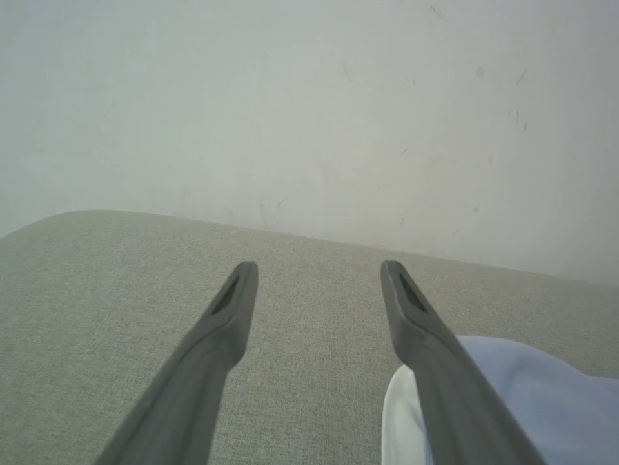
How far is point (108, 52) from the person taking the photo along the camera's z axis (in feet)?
1.707

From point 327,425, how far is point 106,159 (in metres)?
0.628

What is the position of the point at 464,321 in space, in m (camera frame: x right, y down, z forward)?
(0.152, 0.088, 0.305)

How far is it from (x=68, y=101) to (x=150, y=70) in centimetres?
17.6

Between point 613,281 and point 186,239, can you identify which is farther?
point 613,281

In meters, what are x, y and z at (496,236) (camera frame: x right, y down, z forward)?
(0.357, 0.007, 0.582)

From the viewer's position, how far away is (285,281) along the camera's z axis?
344 mm

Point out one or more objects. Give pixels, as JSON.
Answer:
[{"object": "garment", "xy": [572, 413]}]

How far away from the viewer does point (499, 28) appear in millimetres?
428

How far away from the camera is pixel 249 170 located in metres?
0.591

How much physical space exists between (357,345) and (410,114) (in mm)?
390

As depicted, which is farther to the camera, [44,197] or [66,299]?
[44,197]

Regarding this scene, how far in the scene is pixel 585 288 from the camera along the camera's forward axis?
1.245ft

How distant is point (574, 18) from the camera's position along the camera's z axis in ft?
1.335

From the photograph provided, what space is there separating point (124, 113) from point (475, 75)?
23.30 inches

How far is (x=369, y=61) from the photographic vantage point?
1.551ft

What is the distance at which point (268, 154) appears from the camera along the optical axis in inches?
22.47

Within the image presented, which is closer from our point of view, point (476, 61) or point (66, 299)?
point (66, 299)
